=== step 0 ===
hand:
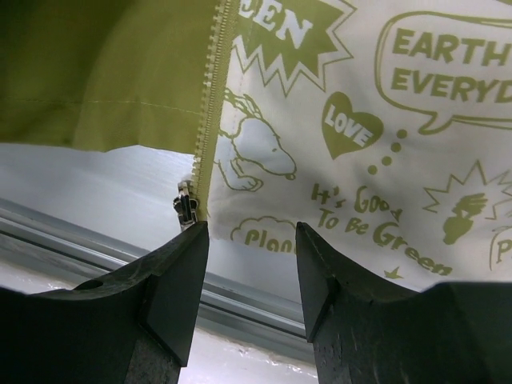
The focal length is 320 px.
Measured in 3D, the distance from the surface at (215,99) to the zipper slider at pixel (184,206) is six centimetres.
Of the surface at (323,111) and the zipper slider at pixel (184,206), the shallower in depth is the surface at (323,111).
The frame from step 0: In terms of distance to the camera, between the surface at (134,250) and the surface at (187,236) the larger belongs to the surface at (134,250).
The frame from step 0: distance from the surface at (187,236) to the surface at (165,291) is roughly four centimetres
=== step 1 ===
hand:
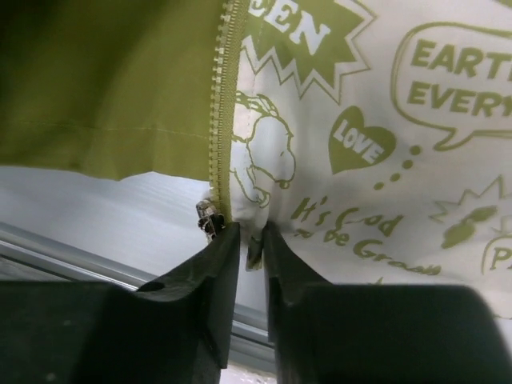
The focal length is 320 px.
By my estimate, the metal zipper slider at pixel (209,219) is fourteen centimetres from the camera.
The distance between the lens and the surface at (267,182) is thirteen centimetres.
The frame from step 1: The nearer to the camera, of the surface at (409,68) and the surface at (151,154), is the surface at (409,68).
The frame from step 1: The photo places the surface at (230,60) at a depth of eleven centimetres.
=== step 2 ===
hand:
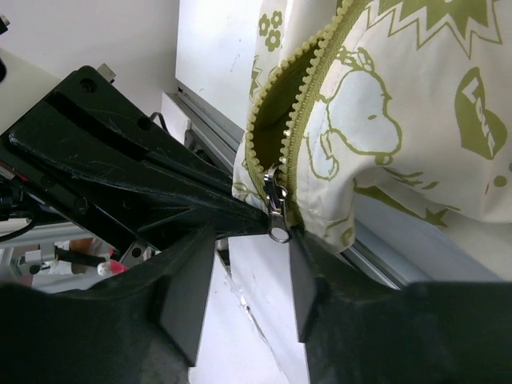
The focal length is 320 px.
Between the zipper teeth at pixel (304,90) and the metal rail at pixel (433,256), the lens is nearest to the zipper teeth.
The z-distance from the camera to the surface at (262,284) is thirty-two centimetres.
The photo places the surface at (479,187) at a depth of eleven centimetres.
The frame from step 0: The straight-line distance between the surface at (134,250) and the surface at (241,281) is six centimetres.
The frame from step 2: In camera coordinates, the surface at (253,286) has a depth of thirty-four centimetres.
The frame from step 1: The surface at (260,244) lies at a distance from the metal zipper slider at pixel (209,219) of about three centimetres.
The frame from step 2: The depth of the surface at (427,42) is ten centimetres.
